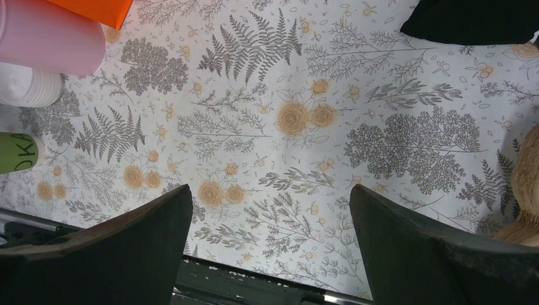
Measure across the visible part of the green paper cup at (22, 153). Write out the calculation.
Actual span ≈ 6.6 cm
Endpoints: (22, 133), (22, 169)
Span in the image = 169 - 133 = 36 px
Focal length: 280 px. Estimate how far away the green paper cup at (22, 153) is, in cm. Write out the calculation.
Distance = focal length * actual span / span in the image = 280 * 6.6 / 36 = 51.3 cm
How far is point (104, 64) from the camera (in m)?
0.460
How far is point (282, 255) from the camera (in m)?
0.402
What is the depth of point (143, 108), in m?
0.445
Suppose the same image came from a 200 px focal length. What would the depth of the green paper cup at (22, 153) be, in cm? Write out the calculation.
Distance = focal length * actual span / span in the image = 200 * 6.6 / 36 = 36.7 cm
